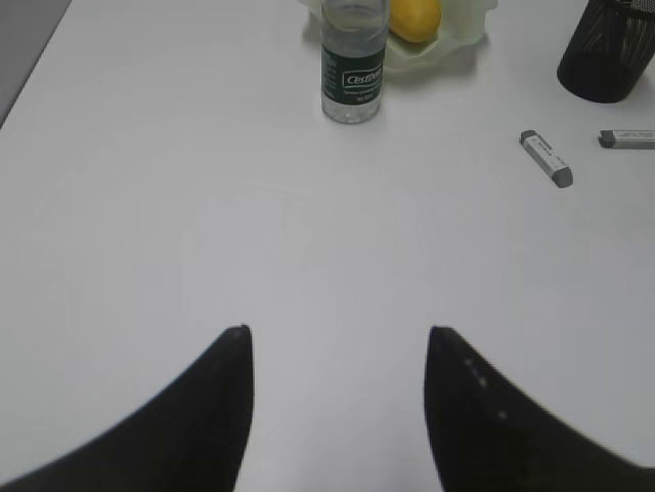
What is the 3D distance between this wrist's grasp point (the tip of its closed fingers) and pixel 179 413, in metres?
0.05

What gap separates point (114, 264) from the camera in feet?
1.29

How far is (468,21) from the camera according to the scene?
1.817 feet

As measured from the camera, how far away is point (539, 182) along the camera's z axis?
458 millimetres

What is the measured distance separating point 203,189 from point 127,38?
0.25 metres

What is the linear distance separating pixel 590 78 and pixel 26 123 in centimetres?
55.5

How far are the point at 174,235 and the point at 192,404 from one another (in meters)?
0.34

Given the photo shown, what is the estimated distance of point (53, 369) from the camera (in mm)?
344

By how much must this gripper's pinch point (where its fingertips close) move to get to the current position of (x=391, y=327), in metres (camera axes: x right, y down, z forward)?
(0.045, 0.041, 0.248)

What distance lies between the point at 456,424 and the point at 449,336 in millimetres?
21

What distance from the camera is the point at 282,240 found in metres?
0.41

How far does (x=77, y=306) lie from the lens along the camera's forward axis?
372 mm

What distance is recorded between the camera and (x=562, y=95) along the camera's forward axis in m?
0.53

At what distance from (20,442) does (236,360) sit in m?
0.30

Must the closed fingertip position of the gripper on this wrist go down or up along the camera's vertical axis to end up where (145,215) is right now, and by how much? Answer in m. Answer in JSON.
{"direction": "up", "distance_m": 0.042}

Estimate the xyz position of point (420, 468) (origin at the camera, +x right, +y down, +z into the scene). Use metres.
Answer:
(0.057, 0.149, 0.314)

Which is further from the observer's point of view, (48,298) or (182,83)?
(182,83)

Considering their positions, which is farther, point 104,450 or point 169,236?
point 169,236

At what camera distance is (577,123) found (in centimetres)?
50.6

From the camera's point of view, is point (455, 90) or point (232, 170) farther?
point (455, 90)

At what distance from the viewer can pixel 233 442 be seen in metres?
0.10

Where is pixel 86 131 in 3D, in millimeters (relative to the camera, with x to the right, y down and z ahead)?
(-228, -91, 480)

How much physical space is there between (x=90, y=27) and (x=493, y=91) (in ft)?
1.49

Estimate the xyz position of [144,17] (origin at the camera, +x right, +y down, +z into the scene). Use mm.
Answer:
(-214, -245, 593)

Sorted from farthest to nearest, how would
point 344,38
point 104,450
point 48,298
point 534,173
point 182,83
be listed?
point 182,83 → point 534,173 → point 344,38 → point 48,298 → point 104,450

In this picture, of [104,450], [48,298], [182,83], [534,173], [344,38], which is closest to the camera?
[104,450]

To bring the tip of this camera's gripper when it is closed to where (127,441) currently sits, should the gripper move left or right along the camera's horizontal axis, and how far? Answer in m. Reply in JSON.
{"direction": "left", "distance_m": 0.031}
